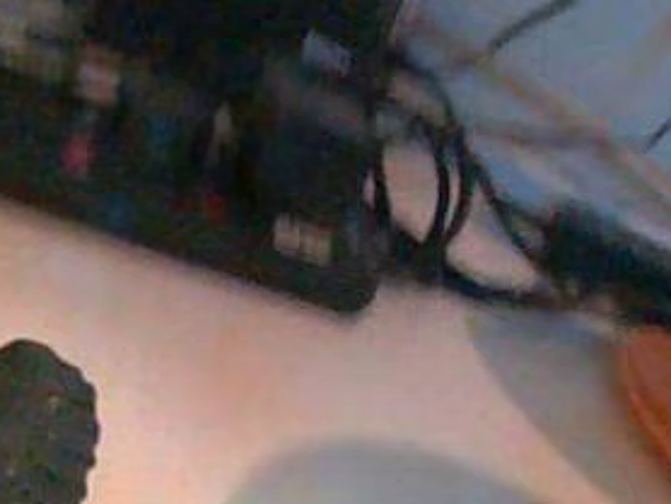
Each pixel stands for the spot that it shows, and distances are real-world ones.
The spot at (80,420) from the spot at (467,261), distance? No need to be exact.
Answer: Approx. 396 millimetres
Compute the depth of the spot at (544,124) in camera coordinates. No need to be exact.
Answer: Approx. 584 millimetres
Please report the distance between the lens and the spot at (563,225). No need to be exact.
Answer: Approx. 548 millimetres
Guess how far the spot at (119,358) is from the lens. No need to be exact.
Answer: Approx. 292 millimetres
